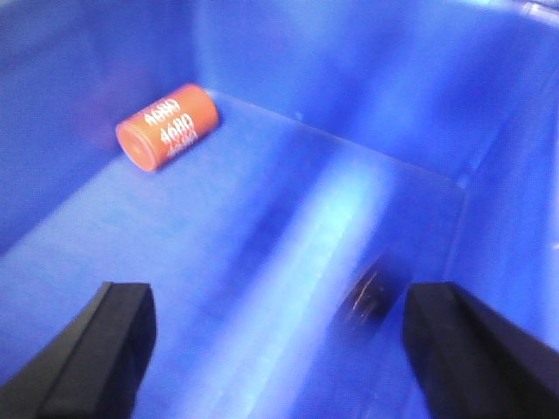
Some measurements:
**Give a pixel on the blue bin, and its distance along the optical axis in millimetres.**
(288, 79), 415 mm

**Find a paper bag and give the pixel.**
I don't see a paper bag.

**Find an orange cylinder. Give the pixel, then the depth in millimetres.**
(165, 127), 389 mm

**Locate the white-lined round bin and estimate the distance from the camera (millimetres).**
I'd need a view that shows the white-lined round bin, and this one doesn't.

